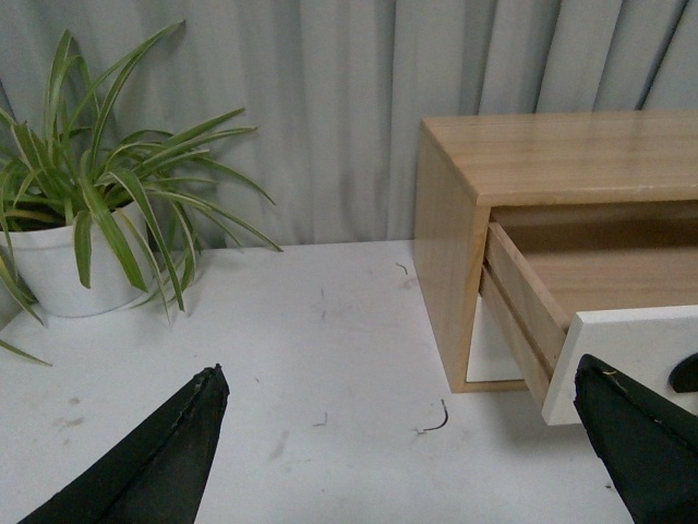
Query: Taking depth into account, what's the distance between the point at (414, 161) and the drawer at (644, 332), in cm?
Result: 43.0 cm
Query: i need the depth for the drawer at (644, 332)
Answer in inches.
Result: 8.4 in
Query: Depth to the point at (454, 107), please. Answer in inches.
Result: 22.5 in
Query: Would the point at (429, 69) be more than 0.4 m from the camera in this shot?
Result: yes
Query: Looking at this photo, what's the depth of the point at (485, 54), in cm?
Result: 55.2 cm
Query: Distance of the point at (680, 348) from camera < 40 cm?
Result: yes
